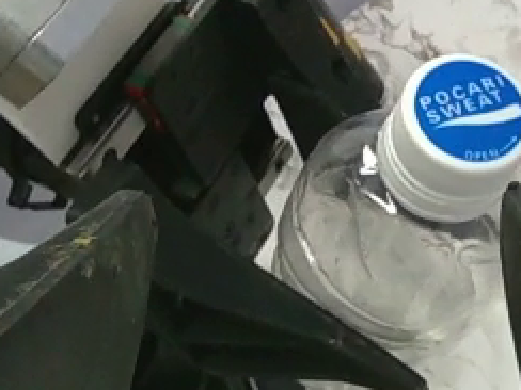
<question>need width of the white cap @ (x=453, y=139)
I need it in centimeters. Return JSON.</question>
<answer>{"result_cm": 2.8}</answer>
<question>In this picture, how far from the camera is the white cap @ (x=453, y=139) in centimeters? Return JSON.</question>
<answer>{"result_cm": 17.4}</answer>
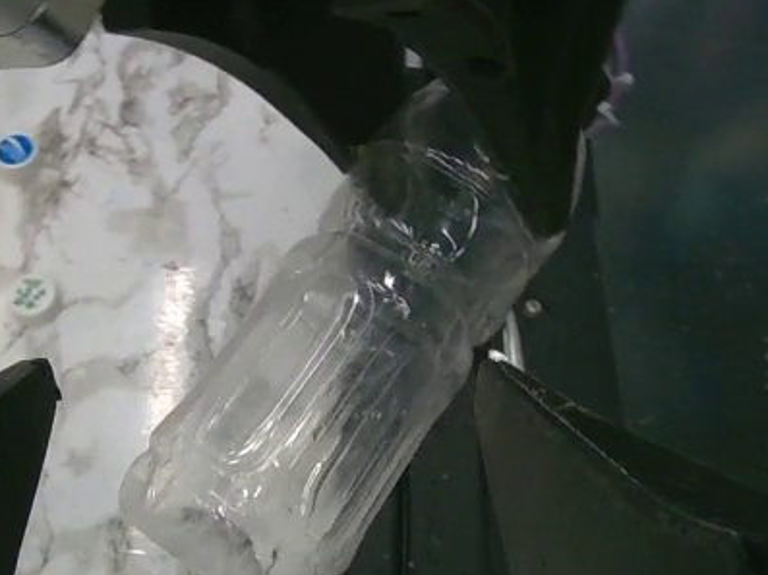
<question>In this picture, how far from the camera is the white cap @ (x=31, y=297) in centimeters? Return JSON.</question>
<answer>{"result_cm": 45.5}</answer>
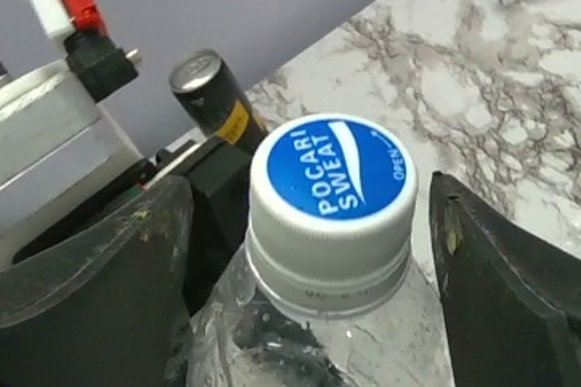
<question>In this picture, how far from the camera is the can in centimeters? Return JSON.</question>
<answer>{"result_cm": 56.8}</answer>
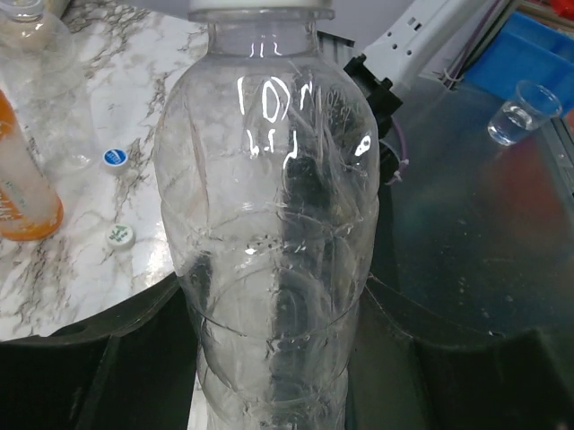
<question>In this picture, how far from the camera is the white cap @ (x=120, y=235) in centimeters? Return JSON.</question>
<answer>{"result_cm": 39.2}</answer>
